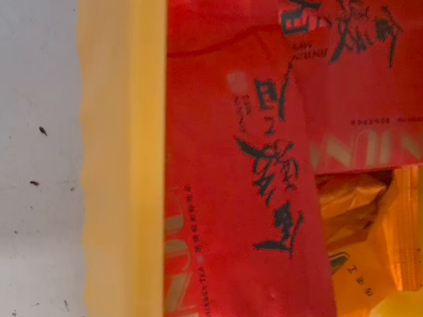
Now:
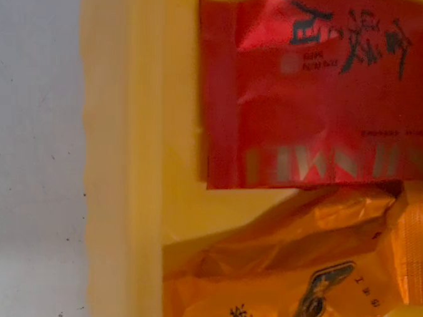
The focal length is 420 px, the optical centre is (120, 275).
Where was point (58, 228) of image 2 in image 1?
[4, 220]
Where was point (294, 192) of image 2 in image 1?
moved
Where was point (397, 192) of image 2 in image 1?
moved
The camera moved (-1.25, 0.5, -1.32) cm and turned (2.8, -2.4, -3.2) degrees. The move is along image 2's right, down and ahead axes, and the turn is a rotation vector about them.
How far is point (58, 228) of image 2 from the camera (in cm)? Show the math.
Same point in image 1: (4, 220)
Lens distortion: small
Corrected for the turn = (4, 220) rotated by (-2.8, 2.4, 3.2) degrees = (26, 235)
Shift in x = 26 - 58 = -32 px
Pixels from centre = 26 - 120 = -94 px
Depth = (focal length · move right - pixels from centre · move ahead) / shift = (420 · (-1.25) - (-94) · (-1.32)) / (-32) = (-525 - 124.08) / (-32) = -649.08 / (-32) = 20.3 cm
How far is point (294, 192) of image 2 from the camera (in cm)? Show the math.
Same point in image 1: it moved, so can't triangulate
Depth ≈ 18.7 cm
